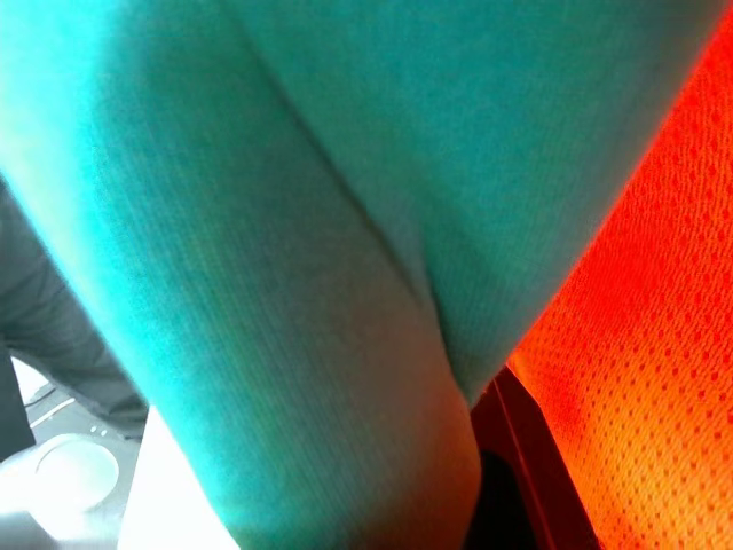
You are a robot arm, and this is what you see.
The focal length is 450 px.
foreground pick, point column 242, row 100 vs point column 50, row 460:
Point column 242, row 100
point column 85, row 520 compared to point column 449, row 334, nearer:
Point column 449, row 334
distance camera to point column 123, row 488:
324 mm
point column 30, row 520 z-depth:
292 mm
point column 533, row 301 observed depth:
58 mm
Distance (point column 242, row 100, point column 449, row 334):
37 mm
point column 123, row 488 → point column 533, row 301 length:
363 mm
